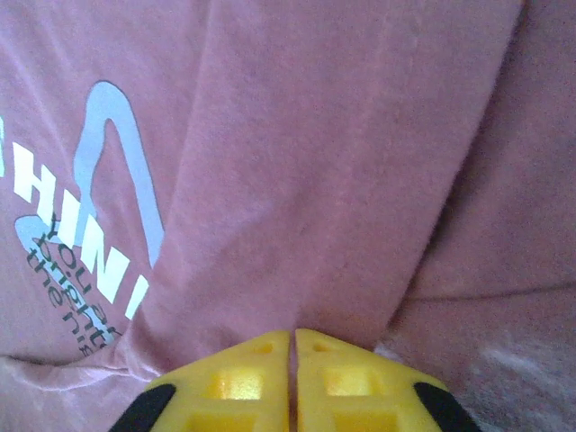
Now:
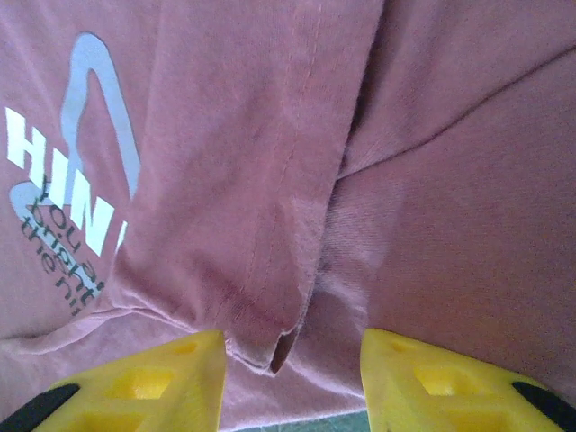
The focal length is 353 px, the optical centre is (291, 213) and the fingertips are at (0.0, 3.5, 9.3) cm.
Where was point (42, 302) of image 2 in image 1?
[48, 331]
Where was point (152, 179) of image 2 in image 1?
[179, 258]
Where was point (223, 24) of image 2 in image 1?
[273, 112]
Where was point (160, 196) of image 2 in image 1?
[188, 277]
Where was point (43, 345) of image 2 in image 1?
[49, 381]
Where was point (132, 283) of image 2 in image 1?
[153, 357]
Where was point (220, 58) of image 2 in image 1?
[266, 147]
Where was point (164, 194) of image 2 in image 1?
[192, 276]
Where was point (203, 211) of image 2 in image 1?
[235, 294]
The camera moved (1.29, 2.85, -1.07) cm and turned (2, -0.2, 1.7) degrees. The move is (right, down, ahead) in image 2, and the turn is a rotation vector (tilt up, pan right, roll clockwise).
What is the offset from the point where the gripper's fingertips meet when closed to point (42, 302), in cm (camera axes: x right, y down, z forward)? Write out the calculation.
Same point in image 1: (48, 331)
Lens distortion: small
Without the rotation = (48, 331) rotated by (-2, 0.2, -1.7) degrees = (51, 352)
Disparity in y = 352 - 302 = 50 px
Pixels from centre = 352 - 213 = 139 px
Depth = (focal length * move down - pixels from centre * move ahead) / disparity = (353 * 2.85 - 139 * (-1.07)) / 50 = (1006.05 - (-148.73)) / 50 = 1154.78 / 50 = 23.1 cm
Right of the camera ≈ -16.5 cm
Down from the camera ≈ 6.0 cm
Offset = (right, down, depth) - fingertips = (-16.5, 6.0, 23.1) - (0.0, 3.5, 9.3) = (-16.5, 2.5, 13.8) cm
Would the fingertips close on that exact spot? no
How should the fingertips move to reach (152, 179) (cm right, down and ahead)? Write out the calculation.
Same point in image 1: (179, 258)
Lens distortion: small
Without the rotation = (179, 258) rotated by (-2, 0.2, -1.7) degrees = (181, 274)
Disparity in y = 274 - 179 = 95 px
Pixels from centre = 274 - 213 = 61 px
Depth = (focal length * move down - pixels from centre * move ahead) / disparity = (353 * 2.85 - 61 * (-1.07)) / 95 = (1006.05 - (-65.27)) / 95 = 1071.32 / 95 = 11.3 cm
Right of the camera = (x - centre x) * depth / focal length = (152 - 291) * 11.3 / 353 = -4.4 cm
Down from the camera = (y - centre y) * depth / focal length = (179 - 213) * 11.3 / 353 = -1.1 cm
Offset = (right, down, depth) - fingertips = (-4.4, -1.1, 11.3) - (0.0, 3.5, 9.3) = (-4.4, -4.6, 2.0) cm
Would the fingertips close on that exact spot? no
